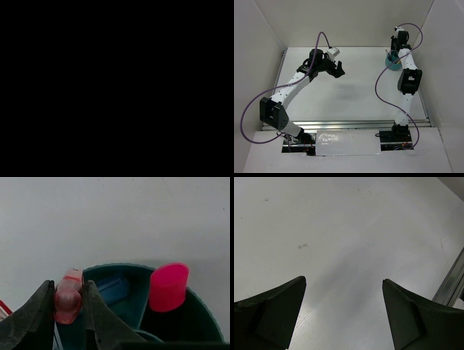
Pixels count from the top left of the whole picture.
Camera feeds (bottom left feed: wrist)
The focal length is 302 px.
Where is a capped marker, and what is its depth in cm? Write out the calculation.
Location: (168, 286)
Edges: (149, 286), (186, 288)
Span in pixels = sqrt((186 - 149)**2 + (288 - 286)**2) = 37 px
True span ~ 2.5 cm
Depth = focal length * true span / span in pixels = 302 * 2.5 / 37 = 20.4 cm
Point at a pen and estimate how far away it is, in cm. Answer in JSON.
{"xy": [69, 302], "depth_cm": 13.4}
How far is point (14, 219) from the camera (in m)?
0.311
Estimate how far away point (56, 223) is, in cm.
31.3
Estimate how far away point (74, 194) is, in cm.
31.8
